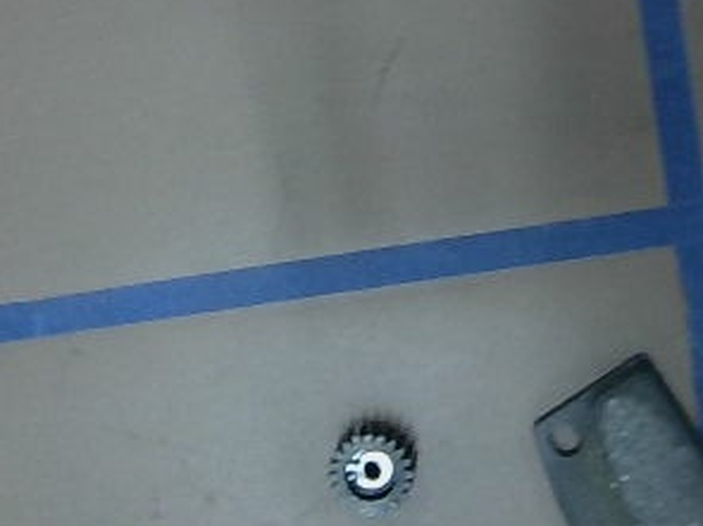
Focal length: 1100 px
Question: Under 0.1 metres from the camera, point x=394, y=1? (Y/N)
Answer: N.

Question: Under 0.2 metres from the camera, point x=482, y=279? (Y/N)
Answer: N.

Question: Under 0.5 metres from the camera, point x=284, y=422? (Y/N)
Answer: Y.

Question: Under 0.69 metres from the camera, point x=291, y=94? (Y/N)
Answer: Y.

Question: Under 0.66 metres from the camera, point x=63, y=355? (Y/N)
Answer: Y.

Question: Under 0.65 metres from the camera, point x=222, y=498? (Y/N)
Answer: Y.

